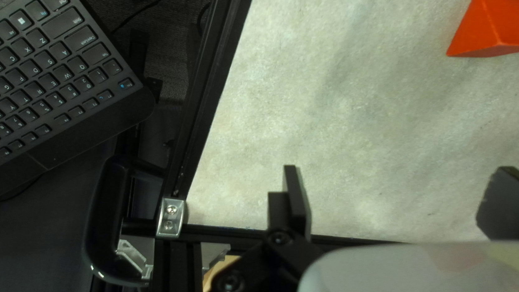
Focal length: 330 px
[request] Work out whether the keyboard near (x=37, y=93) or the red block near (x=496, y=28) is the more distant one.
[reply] The keyboard.
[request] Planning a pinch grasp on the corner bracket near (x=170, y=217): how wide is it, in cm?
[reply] 2.0 cm.
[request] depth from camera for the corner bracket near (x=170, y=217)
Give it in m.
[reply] 0.283 m.
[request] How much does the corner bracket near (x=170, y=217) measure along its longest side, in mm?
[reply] 34 mm.
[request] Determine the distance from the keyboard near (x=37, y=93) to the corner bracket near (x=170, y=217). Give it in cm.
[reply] 22.0 cm.
